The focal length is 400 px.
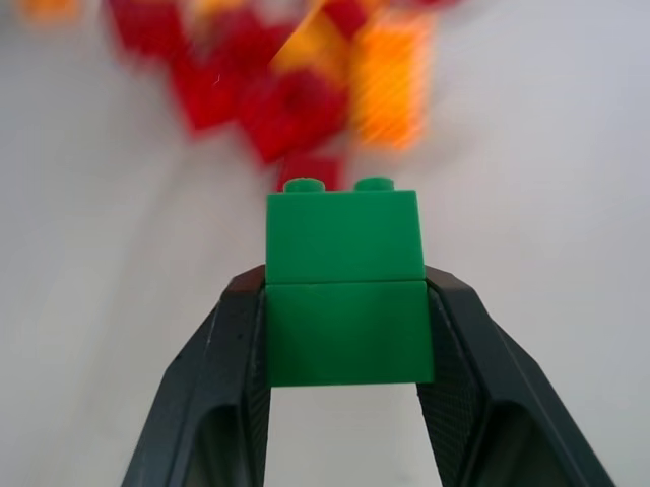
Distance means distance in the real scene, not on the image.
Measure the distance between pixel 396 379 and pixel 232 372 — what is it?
3.3 centimetres

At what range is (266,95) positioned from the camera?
206 millimetres

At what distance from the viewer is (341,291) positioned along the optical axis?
80mm

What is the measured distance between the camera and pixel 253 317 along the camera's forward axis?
0.232ft

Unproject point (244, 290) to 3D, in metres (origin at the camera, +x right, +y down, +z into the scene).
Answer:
(-0.015, 0.010, 0.079)

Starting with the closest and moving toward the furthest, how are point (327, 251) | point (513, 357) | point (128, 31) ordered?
point (513, 357) → point (327, 251) → point (128, 31)

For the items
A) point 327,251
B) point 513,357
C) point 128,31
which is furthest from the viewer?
point 128,31

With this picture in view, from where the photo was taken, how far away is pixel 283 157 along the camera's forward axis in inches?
8.08

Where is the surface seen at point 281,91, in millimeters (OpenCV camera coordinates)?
(-19, -78, 208)

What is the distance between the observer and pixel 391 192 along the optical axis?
8.7cm

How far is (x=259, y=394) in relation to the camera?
0.07m

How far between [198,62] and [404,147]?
120 mm

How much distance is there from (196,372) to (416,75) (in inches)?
7.61

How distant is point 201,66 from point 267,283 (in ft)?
0.57

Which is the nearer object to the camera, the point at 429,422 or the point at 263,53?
the point at 429,422

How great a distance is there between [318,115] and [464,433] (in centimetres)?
16.8

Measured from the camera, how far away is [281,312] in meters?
0.08

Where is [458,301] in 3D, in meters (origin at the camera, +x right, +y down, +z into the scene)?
(0.026, 0.011, 0.074)

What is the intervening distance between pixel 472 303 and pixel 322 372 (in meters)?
0.03

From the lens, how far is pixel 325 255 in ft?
0.27

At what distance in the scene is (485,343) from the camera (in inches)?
2.51

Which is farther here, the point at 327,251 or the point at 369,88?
the point at 369,88
